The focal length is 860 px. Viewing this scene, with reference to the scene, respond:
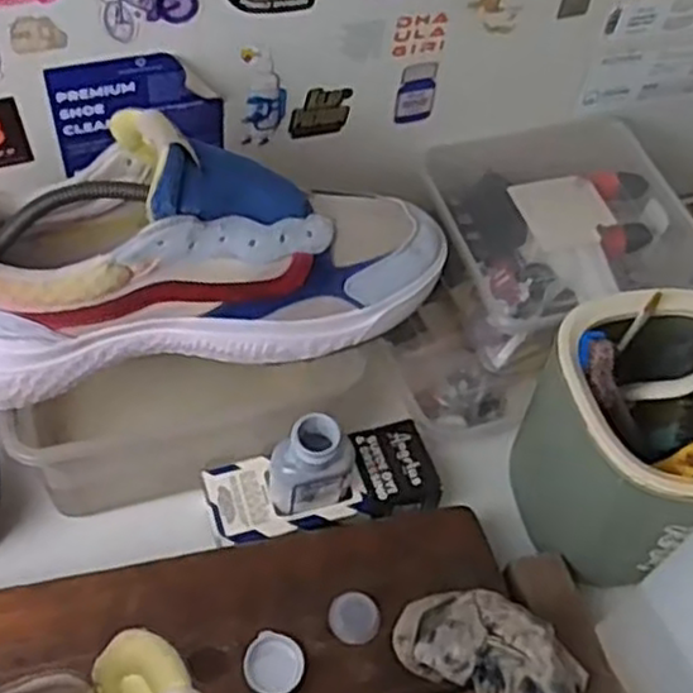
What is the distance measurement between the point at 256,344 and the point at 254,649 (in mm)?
160

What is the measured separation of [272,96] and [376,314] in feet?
0.498

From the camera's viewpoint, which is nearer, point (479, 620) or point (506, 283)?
point (479, 620)

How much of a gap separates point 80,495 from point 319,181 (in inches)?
10.13

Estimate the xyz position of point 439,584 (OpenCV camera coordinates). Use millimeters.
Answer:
(52, 134, 495)

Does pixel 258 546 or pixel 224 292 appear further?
pixel 258 546

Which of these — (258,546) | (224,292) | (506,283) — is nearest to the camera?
(224,292)

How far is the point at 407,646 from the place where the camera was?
458 mm

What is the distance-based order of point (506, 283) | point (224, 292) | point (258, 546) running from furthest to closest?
point (506, 283)
point (258, 546)
point (224, 292)

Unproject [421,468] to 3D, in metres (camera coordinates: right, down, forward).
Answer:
(0.046, 0.076, 0.546)

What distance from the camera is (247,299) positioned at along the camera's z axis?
455 mm

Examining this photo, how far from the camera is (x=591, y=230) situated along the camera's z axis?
57.4 cm

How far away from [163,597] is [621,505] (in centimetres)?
25.7

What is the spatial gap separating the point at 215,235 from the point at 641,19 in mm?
347

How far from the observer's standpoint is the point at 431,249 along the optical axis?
501 mm

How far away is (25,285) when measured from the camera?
40.2cm

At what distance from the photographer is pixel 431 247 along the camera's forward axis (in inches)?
19.75

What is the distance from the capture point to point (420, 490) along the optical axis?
21.23 inches

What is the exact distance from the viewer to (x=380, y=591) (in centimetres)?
48.9

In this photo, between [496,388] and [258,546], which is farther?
[496,388]

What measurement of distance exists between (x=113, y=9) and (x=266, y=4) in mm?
84

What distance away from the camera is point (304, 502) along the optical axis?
0.521 m

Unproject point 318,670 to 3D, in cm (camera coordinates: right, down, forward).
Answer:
(-1.6, 17.3, 46.6)
